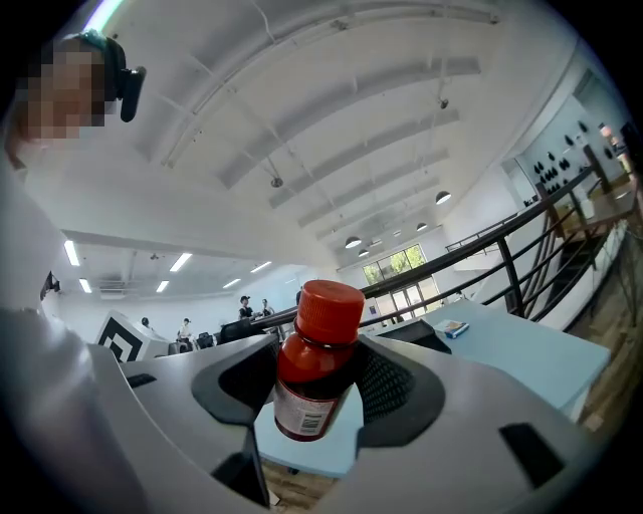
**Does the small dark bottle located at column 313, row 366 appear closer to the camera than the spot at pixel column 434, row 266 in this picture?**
Yes

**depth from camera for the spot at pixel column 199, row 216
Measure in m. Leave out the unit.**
2.134

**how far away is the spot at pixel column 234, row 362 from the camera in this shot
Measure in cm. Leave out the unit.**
6.2

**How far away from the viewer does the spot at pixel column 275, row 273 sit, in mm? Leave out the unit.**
5659

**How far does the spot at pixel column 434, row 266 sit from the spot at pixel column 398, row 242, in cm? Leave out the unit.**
555.3

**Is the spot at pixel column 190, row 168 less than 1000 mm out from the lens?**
No

